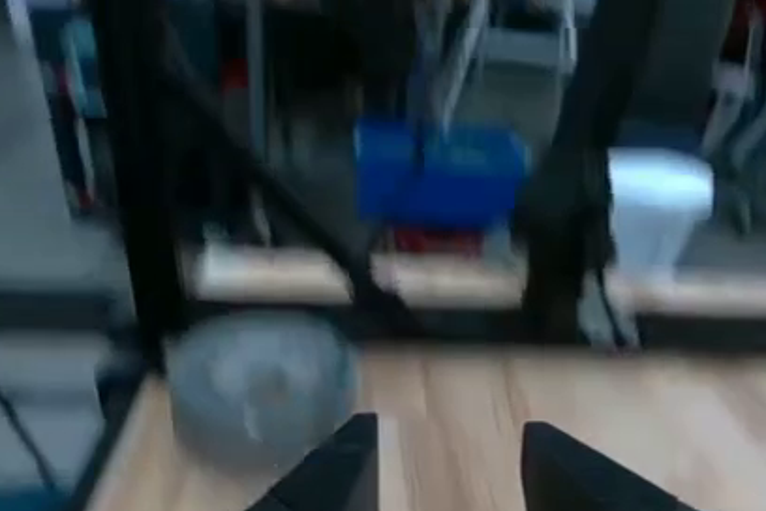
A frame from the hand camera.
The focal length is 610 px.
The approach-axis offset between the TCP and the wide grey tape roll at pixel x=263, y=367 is 0.339 meters.
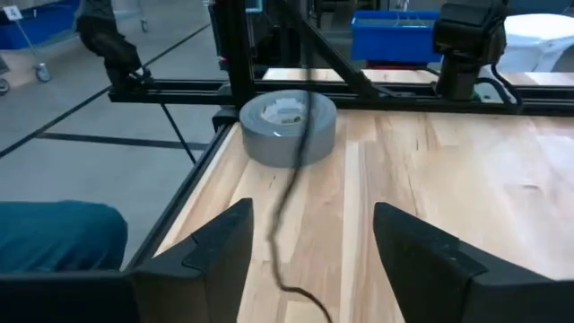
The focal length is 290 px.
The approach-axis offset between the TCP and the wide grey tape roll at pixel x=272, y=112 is 0.333 meters.
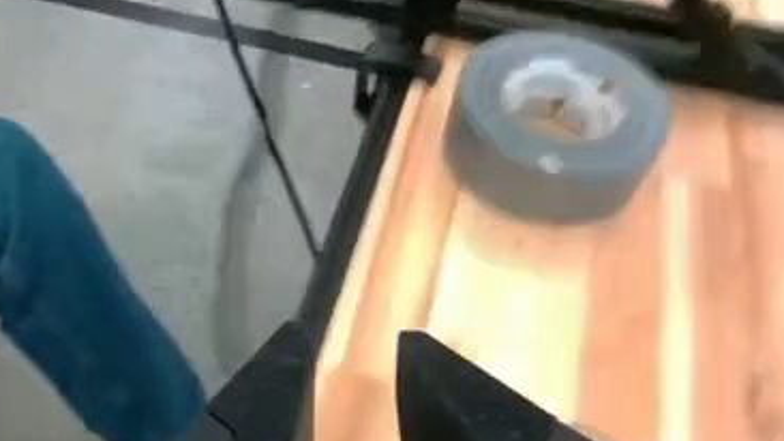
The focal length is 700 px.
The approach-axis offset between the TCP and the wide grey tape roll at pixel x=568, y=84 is 0.386 meters.
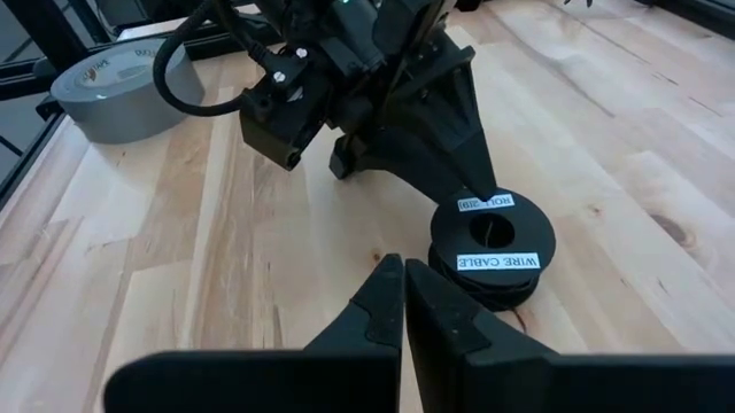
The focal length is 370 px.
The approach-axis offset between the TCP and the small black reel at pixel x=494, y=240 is 0.097 meters.
